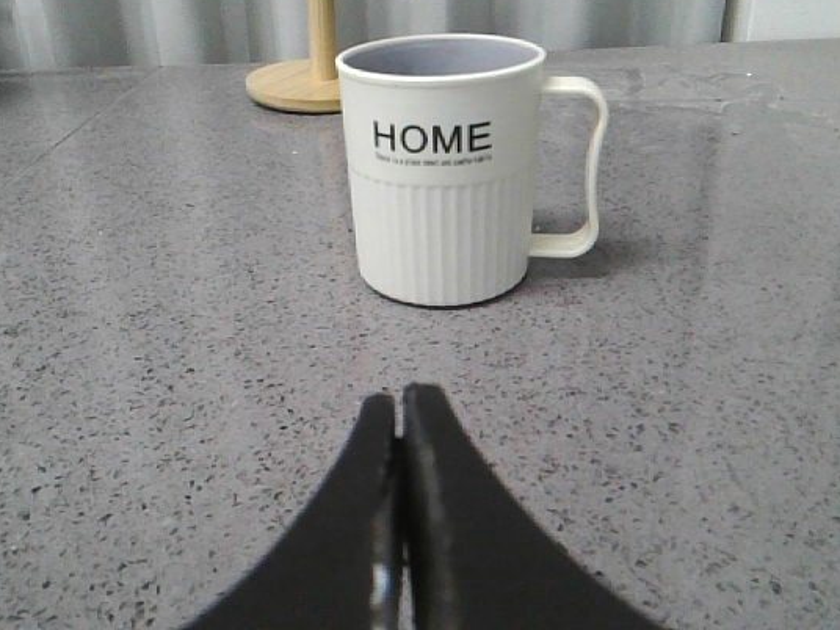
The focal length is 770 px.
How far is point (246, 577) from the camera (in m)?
0.070
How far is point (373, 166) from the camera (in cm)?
30.3
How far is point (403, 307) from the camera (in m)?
0.324
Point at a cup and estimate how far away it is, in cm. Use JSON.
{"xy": [438, 105], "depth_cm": 28.2}
